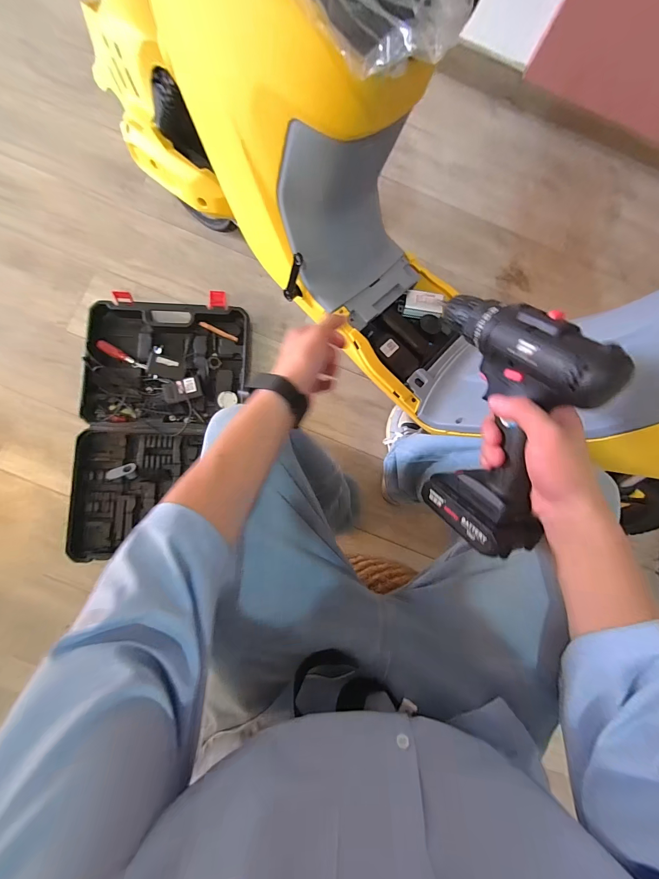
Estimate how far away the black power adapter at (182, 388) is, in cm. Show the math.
Endpoints: (162, 395), (200, 386)
Actual size ~ 10.3 cm
Size in pixels = sqrt((200 - 162)**2 + (395 - 386)**2) = 39 px
Focal length ~ 330 px
Distance = focal length * actual size / size in pixels = 330 * 10.3 / 39 = 87.2 cm
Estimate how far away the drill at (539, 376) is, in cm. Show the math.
Endpoints: (575, 324), (457, 535)
Actual size ~ 23.4 cm
Size in pixels = sqrt((575 - 457)**2 + (535 - 324)**2) = 242 px
Distance = focal length * actual size / size in pixels = 330 * 23.4 / 242 = 31.9 cm
